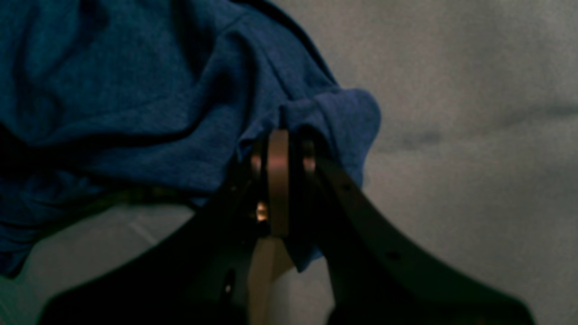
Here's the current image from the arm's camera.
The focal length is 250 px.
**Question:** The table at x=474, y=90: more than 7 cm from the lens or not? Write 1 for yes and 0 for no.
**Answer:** 1

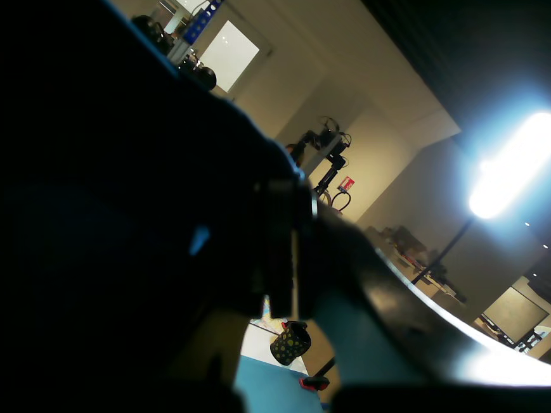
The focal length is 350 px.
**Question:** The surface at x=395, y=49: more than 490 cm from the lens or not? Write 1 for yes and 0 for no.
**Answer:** 0

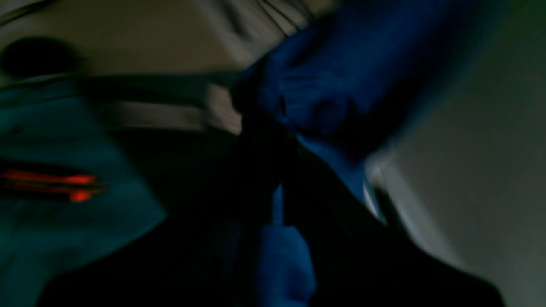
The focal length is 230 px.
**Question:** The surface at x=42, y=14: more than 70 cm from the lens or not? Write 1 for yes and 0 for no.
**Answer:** 0

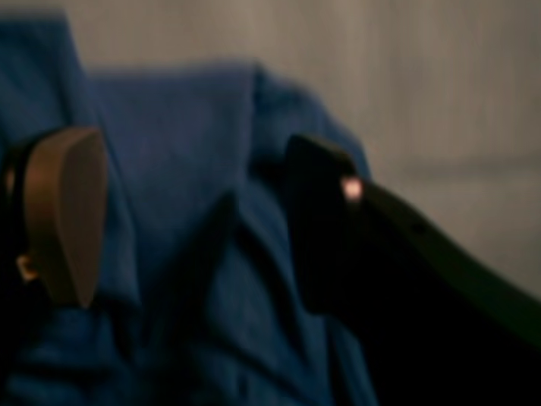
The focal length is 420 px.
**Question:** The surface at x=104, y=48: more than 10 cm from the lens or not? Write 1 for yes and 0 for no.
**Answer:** 1

